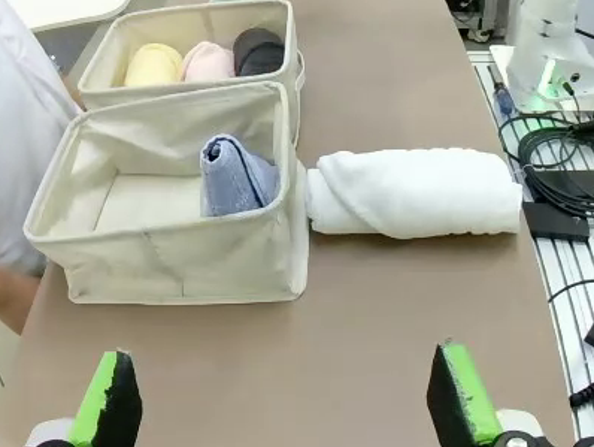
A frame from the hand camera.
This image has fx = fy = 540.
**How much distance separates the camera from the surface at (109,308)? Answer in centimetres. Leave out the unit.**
58.7

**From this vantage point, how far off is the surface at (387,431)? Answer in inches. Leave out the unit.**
18.7

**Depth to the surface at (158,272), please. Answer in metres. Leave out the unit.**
0.544

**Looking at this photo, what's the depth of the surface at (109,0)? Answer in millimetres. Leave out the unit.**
1196

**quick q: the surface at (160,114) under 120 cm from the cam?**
Yep

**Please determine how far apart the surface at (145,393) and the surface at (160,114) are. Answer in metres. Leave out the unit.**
0.335

